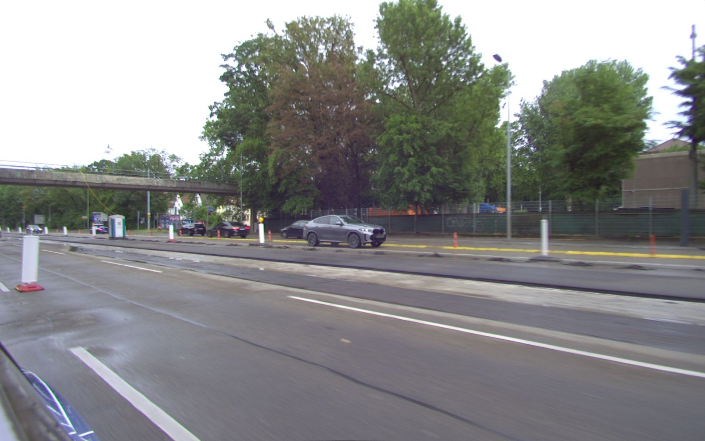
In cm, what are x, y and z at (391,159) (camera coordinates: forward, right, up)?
(2732, 335, 432)

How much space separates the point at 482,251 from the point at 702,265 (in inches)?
284

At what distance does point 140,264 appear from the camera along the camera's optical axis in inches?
632

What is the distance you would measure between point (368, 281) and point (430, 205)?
2196 cm

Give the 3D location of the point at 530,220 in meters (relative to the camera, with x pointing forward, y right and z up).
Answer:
(24.33, 12.16, -0.09)

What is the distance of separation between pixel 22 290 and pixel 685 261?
62.5 ft

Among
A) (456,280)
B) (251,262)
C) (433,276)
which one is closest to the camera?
(456,280)

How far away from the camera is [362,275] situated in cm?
1055

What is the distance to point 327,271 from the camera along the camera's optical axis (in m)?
11.8

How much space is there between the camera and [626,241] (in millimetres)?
20274

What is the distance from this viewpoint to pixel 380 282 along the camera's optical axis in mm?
9366

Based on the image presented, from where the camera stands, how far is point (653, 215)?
2015 centimetres

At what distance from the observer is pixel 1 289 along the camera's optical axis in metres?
10.1

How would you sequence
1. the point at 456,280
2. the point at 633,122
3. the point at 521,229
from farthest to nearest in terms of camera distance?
the point at 521,229 > the point at 633,122 > the point at 456,280

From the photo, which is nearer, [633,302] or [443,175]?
[633,302]

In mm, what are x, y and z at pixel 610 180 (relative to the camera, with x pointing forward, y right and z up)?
(22369, 16104, 2313)

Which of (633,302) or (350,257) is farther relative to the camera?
(350,257)

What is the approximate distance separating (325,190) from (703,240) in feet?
105

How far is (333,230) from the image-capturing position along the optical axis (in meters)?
18.9

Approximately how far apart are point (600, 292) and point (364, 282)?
509cm

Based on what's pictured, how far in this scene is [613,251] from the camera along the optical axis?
15.7m

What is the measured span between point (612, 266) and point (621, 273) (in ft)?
5.40

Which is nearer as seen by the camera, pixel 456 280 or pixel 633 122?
pixel 456 280
